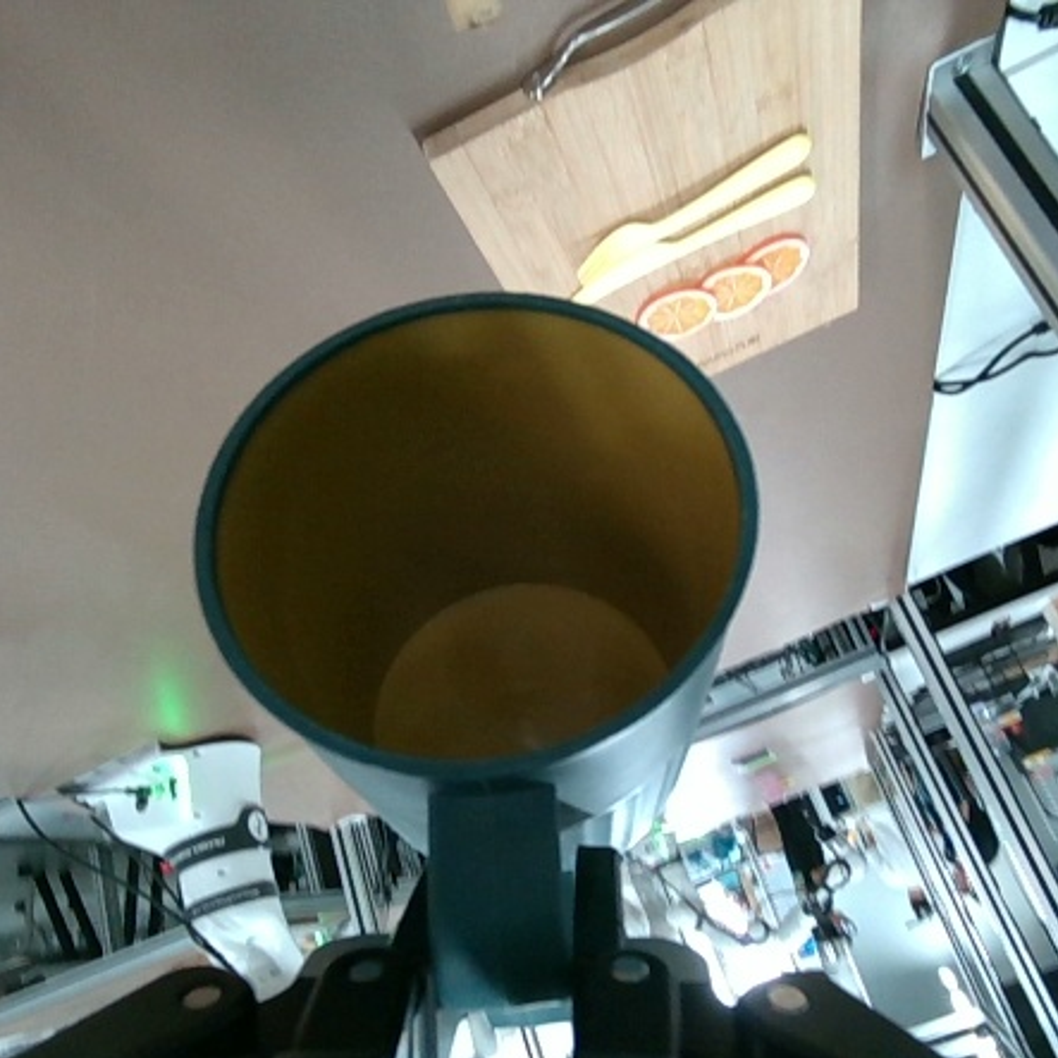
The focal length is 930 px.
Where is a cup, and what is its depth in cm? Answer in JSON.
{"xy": [478, 550], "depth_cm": 21.0}
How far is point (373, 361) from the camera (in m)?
0.157
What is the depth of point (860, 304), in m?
0.772
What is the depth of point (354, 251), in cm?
54.2
